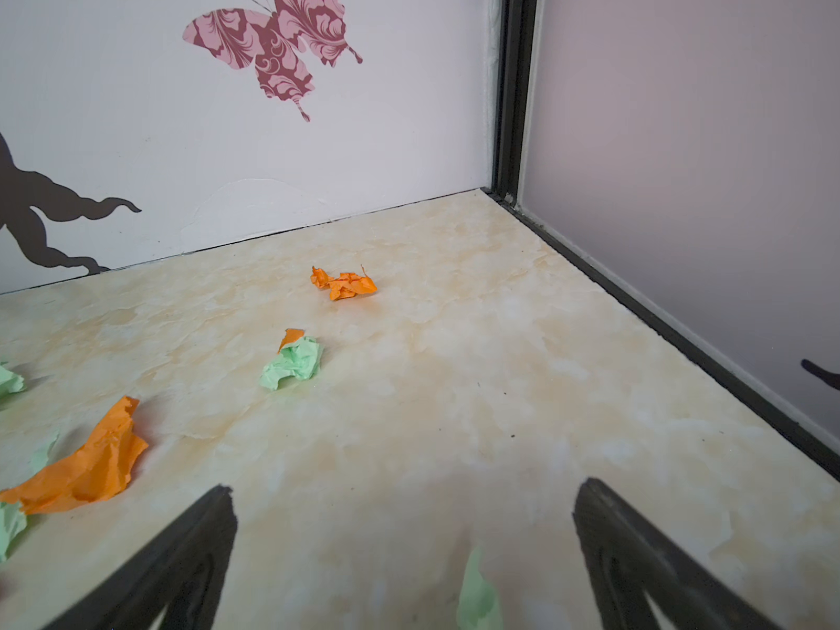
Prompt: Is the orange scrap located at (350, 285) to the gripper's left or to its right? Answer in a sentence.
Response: Measured against the claw, the orange scrap located at (350, 285) lies left.

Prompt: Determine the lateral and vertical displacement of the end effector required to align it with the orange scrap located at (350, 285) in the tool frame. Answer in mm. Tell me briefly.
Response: It's 45 mm to the left and 46 mm down.

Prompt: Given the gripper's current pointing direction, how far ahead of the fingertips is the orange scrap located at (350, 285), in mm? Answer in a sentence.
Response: The approach-axis offset between the TCP and the orange scrap located at (350, 285) is 231 mm.

